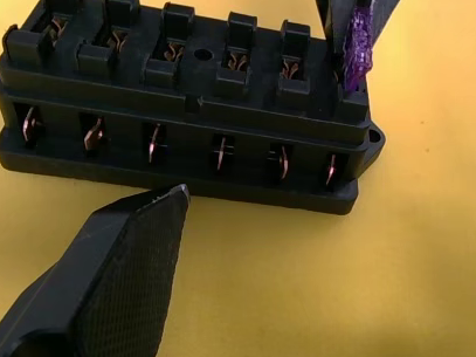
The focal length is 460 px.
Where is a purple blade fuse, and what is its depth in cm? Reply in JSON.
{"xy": [359, 42], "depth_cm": 11.0}
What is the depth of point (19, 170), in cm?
11.8
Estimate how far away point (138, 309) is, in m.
0.07
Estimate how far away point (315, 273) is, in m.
0.11
